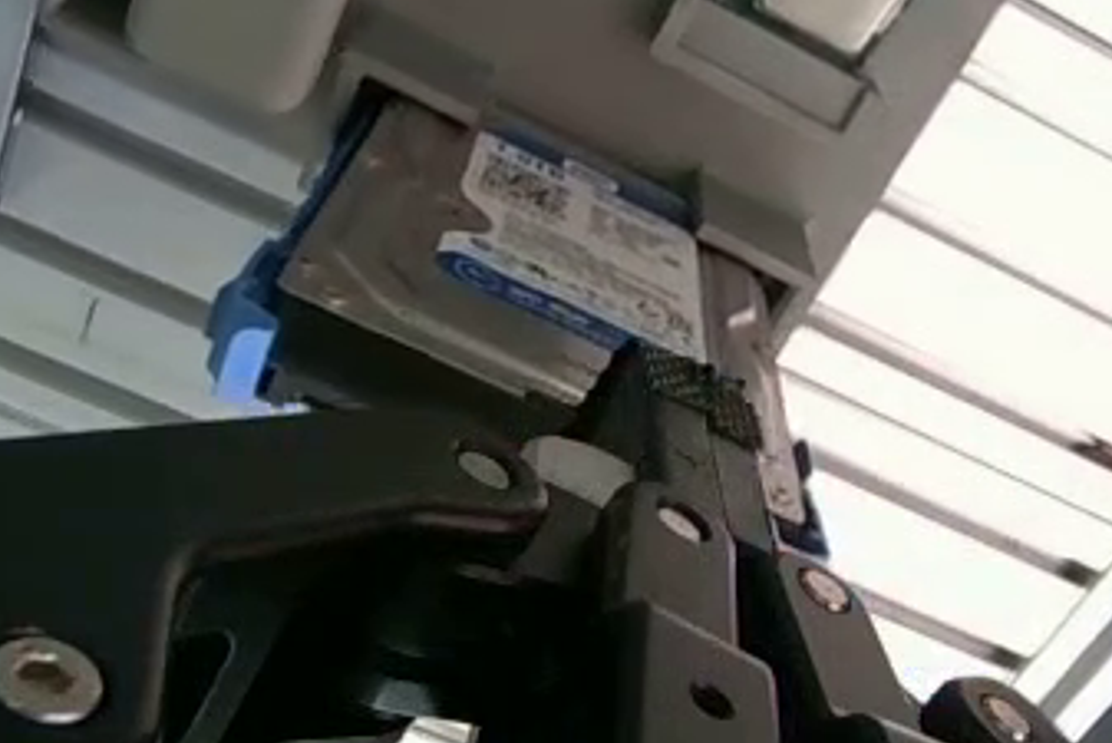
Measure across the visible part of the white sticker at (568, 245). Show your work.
Actual size ~ 5.6 cm
Endpoints: (469, 200), (699, 306)
Size in the image = sqrt((699 - 469)**2 + (306 - 200)**2) = 253 px
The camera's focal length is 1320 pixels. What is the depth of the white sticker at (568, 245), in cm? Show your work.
Depth = focal length * actual size / size in the image = 1320 * 5.6 / 253 = 29.2 cm
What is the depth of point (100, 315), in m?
0.392
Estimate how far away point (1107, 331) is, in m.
0.381
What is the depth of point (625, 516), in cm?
12.4
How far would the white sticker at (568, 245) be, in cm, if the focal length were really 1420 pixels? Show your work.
Depth = focal length * actual size / size in the image = 1420 * 5.6 / 253 = 31.4 cm
